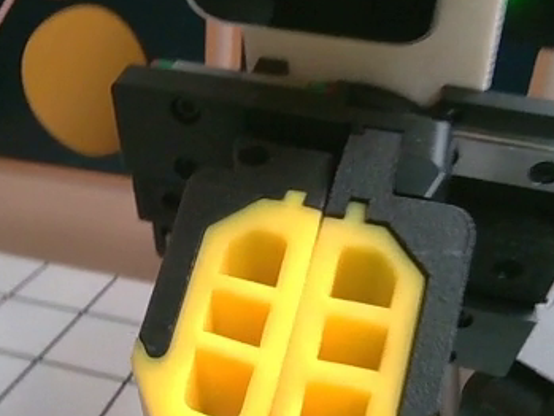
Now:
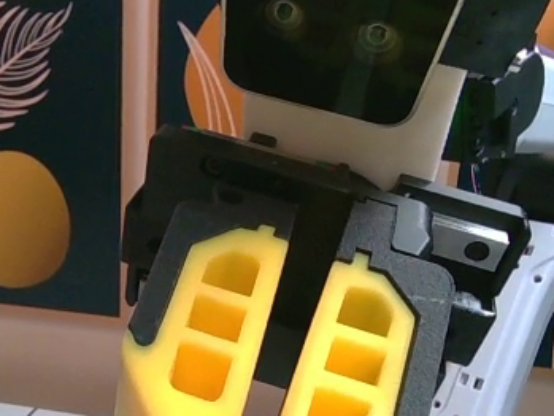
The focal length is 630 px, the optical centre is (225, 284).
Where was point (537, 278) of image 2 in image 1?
out of view
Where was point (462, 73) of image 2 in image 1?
moved
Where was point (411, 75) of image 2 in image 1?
moved
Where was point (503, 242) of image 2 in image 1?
moved
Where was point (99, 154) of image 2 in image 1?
[182, 10]
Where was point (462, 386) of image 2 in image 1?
out of view
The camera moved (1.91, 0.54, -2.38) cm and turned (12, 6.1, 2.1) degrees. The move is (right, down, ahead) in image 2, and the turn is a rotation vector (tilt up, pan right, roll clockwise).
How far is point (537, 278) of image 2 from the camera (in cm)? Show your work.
In image 1: out of view, so can't triangulate
Depth ≈ 43.6 cm
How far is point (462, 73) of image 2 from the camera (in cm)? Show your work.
In image 1: it moved, so can't triangulate
Depth ≈ 13.0 cm
